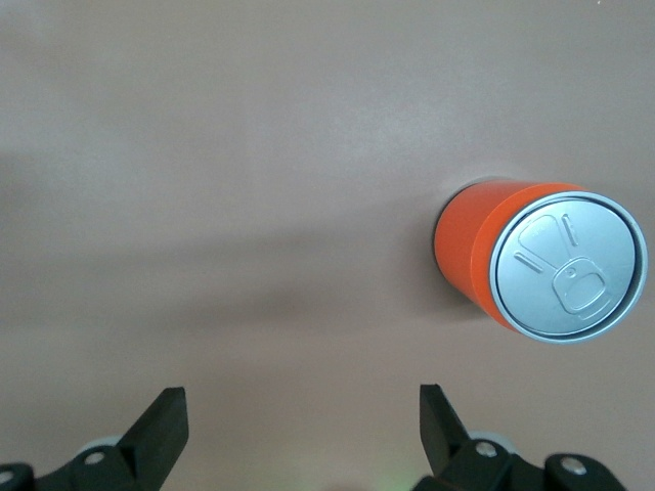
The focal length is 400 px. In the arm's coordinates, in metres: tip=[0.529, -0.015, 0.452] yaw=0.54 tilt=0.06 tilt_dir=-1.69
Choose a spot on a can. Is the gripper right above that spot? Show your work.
Can: at (549, 256)
Spot straight below the gripper: (330, 237)
Offset right in the image ≈ 0.233 m
Offset up in the image ≈ 0.006 m (as if seen from straight overhead; perspective puts the point's pixel below the landing spot)
Image right, in the arm's axes = (cos(yaw), sin(yaw)) = (cos(0.54), sin(0.54)) = (0.858, 0.514)
Image up, in the arm's axes = (-sin(yaw), cos(yaw)) = (-0.514, 0.858)
Move = offset right × image right + offset up × image up = 0.233 × (0.858, 0.514) + 0.006 × (-0.514, 0.858) = (0.197, 0.125) m
Goal = tip + move = (0.529, -0.015) + (0.197, 0.125) = (0.726, 0.110) m
Distance to move = √(0.197² + 0.125²) = 0.233 m
Lined up (within 0.02 m)? 0.233 ≥ 0.02, so no
